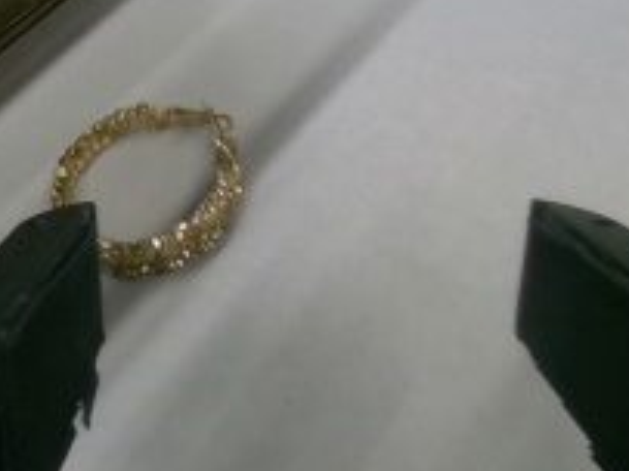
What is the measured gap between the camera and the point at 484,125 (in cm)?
16.2

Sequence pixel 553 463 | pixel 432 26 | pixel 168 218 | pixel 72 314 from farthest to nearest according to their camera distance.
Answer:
pixel 432 26 → pixel 168 218 → pixel 553 463 → pixel 72 314

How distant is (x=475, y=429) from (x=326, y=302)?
0.121ft

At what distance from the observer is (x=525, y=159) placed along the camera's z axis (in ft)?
0.52

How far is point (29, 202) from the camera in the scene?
15.4cm

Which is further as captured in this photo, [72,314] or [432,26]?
[432,26]

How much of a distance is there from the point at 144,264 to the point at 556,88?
106 millimetres

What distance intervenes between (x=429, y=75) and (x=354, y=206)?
42mm

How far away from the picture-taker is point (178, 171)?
157mm

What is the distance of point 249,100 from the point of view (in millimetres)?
167

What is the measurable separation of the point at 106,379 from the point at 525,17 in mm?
137

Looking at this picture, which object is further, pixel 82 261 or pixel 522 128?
pixel 522 128

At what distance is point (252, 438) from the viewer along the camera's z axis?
0.13 meters

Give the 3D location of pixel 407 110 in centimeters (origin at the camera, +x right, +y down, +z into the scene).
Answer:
(2.2, -3.0, 16.5)

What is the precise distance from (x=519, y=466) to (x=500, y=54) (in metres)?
0.10

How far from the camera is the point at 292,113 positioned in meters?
0.17

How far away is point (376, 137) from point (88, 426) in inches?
3.55

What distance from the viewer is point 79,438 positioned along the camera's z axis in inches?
5.13

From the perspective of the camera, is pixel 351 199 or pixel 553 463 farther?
pixel 351 199

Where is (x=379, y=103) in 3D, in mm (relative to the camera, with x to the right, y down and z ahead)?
(16, -32, 166)

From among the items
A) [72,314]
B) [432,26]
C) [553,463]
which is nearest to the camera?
[72,314]

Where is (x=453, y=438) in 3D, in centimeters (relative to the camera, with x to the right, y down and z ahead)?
(2.5, 3.7, 12.9)

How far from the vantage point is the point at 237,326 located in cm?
13.9
